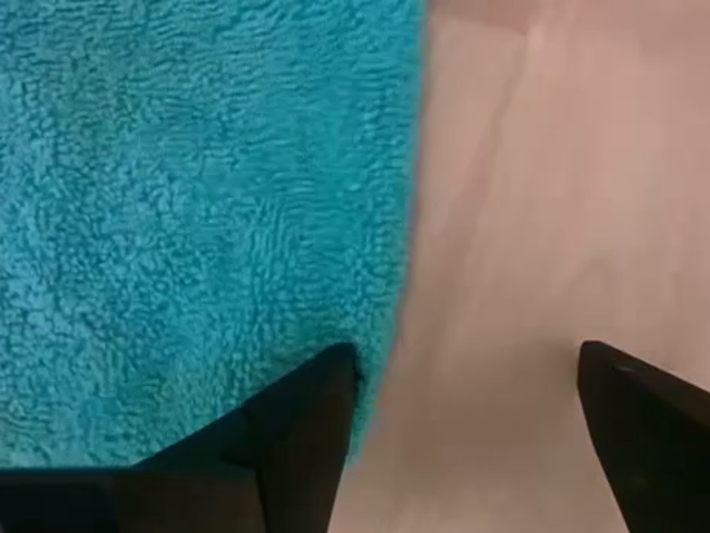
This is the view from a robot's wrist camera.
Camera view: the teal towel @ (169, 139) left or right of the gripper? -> Going by the photo, left.
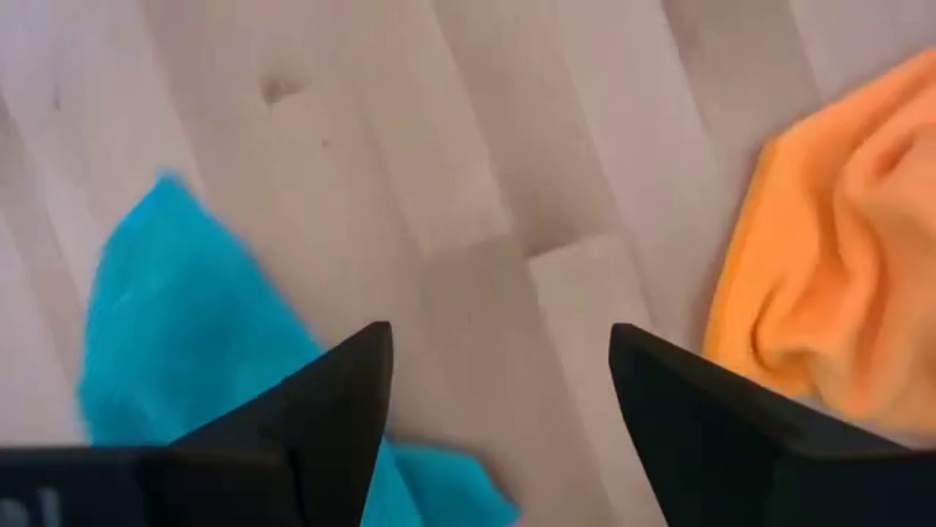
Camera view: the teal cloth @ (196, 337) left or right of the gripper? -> Going by the photo, left.
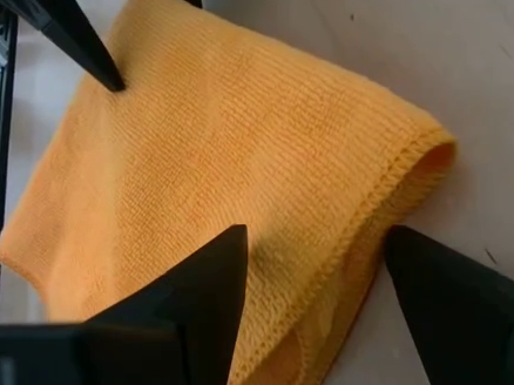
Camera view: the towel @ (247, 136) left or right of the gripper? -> Going by the photo, left.
